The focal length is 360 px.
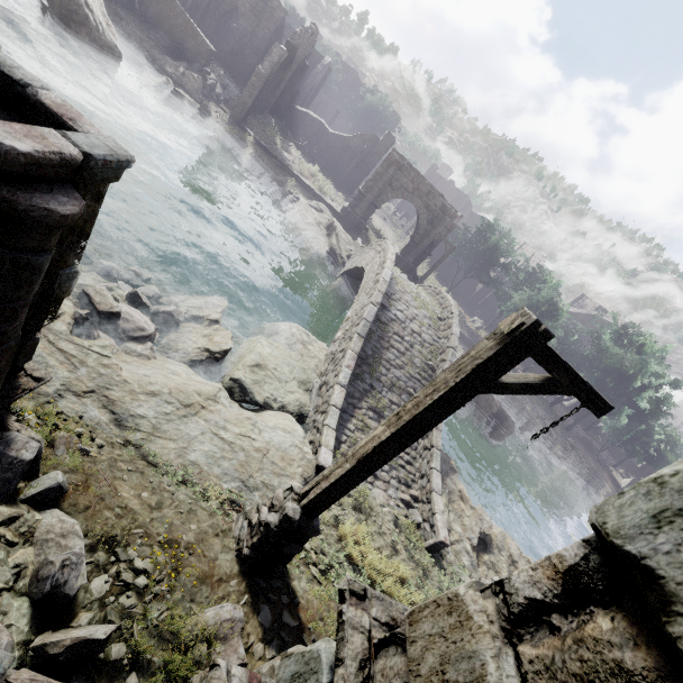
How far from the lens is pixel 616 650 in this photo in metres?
1.40

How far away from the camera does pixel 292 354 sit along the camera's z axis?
11.6 metres

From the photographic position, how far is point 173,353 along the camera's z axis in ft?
27.2

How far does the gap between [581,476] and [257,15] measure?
51885 millimetres

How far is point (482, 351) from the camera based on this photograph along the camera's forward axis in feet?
11.5

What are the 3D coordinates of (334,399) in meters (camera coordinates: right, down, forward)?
(-0.19, 1.52, 9.52)

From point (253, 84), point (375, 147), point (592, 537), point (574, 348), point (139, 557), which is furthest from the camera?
point (574, 348)

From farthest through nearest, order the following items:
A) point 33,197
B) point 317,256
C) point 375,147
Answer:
1. point 375,147
2. point 317,256
3. point 33,197

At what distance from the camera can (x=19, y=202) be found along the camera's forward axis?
2294 millimetres

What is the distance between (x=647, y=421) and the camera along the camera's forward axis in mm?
40934

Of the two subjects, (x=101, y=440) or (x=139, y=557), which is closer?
(x=139, y=557)

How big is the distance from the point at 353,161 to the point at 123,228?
28351mm

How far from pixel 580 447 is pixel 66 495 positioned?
48460 millimetres

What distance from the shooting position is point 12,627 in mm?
2730

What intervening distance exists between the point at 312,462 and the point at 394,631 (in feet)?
18.7

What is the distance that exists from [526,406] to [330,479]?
117ft

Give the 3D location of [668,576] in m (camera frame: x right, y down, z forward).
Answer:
(1.20, 0.86, 1.34)

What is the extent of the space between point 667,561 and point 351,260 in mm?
20981

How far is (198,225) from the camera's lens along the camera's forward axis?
1612 centimetres

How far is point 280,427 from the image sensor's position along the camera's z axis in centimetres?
799

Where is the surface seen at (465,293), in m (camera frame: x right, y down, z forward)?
(16.81, -6.51, 48.54)

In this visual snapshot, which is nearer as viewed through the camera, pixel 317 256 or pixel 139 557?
pixel 139 557

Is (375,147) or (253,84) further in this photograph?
(375,147)
